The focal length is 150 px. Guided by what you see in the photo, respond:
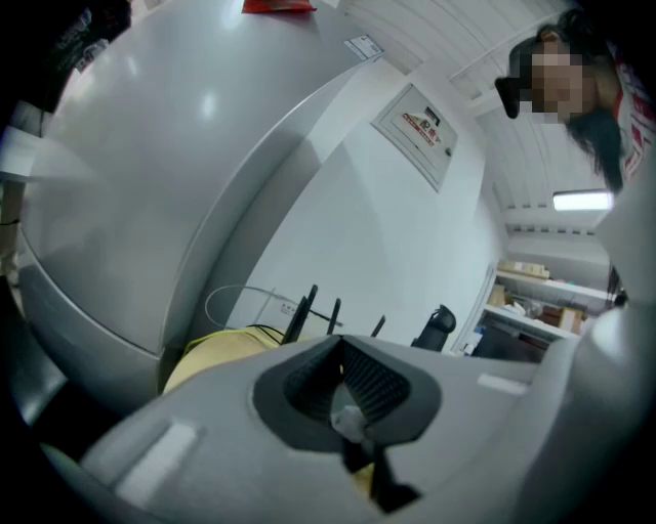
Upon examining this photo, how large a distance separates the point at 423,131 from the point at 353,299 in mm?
839

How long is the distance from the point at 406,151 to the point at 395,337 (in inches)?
32.38

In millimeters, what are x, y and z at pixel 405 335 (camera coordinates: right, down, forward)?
(362, 370, 667)

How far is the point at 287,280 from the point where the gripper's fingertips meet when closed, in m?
0.407

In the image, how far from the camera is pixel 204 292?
21.71 inches

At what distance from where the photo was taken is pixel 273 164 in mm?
423

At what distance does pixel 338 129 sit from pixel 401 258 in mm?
677

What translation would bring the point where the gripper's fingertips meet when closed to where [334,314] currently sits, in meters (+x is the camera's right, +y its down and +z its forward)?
(-0.002, 0.042, 0.147)

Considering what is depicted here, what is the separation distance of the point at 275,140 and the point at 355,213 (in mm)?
351

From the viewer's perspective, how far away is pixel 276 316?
482 mm

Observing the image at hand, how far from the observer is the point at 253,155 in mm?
170

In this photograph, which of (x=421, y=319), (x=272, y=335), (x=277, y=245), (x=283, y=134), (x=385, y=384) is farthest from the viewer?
(x=421, y=319)

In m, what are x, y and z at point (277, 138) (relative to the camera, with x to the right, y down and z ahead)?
(-0.090, -0.203, 0.212)

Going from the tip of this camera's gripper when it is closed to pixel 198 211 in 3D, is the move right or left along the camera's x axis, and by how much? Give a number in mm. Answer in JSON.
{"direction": "left", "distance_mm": 171}

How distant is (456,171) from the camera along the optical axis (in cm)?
62.9

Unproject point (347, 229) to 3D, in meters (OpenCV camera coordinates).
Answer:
(0.058, -0.101, 0.517)

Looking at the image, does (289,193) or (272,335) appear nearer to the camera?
(272,335)

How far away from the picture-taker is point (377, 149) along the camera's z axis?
0.500 meters

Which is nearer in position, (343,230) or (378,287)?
(343,230)

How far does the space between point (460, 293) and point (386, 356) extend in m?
1.367

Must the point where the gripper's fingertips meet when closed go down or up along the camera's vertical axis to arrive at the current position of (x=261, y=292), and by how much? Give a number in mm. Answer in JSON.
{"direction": "down", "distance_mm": 52}

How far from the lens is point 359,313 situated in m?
0.577

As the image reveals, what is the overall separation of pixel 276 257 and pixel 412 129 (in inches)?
31.23

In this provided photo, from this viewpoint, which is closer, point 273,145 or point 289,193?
point 273,145

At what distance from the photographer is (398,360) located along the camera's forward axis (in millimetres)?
65

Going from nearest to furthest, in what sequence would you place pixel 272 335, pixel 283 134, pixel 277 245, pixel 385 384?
pixel 385 384 < pixel 283 134 < pixel 272 335 < pixel 277 245

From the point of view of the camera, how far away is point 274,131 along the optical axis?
0.549 ft
